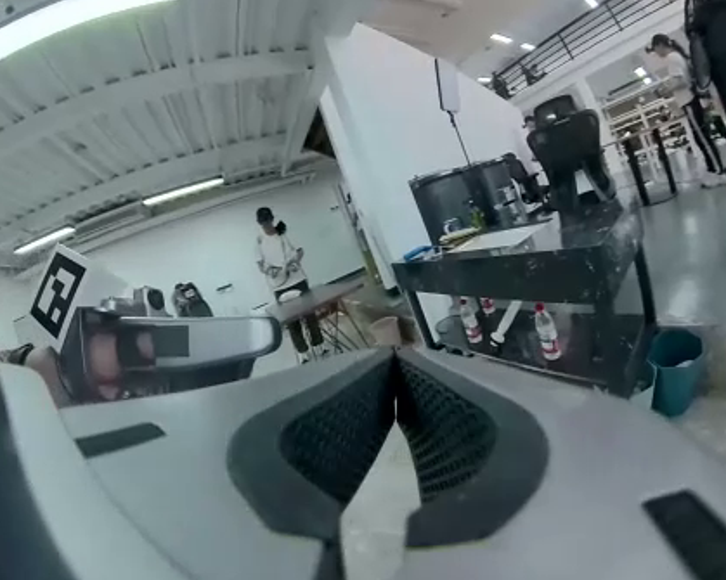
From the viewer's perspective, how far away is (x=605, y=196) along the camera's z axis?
1232 millimetres

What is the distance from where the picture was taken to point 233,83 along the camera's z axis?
1.97 metres

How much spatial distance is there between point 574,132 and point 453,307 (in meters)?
1.52

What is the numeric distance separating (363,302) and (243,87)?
2.74m

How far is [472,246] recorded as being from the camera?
0.98 m

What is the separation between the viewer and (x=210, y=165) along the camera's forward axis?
3294mm

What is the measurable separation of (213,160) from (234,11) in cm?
241.8

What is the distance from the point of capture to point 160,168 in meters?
2.88

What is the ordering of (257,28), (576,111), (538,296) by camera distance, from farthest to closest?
(257,28) > (576,111) > (538,296)

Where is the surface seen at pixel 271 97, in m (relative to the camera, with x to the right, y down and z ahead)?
(-1.150, -2.153, 2.448)

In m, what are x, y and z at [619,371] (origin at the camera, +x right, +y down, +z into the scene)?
(0.669, 0.269, 0.531)

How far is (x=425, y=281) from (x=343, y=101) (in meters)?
1.54

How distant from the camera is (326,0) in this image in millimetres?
1234

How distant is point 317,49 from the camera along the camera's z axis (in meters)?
1.64

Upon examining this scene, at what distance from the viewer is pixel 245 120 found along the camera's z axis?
272.4 cm

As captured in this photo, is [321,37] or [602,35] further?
[602,35]

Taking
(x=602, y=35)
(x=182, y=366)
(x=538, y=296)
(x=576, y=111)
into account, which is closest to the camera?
(x=182, y=366)

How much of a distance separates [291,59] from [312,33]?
0.32 m

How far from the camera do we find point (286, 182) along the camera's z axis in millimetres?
4486

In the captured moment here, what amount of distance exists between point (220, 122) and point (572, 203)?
367.7cm

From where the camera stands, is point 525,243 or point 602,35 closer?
point 525,243

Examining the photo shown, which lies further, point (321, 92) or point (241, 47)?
point (321, 92)

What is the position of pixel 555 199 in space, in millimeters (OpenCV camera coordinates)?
(1363, -575, 1480)
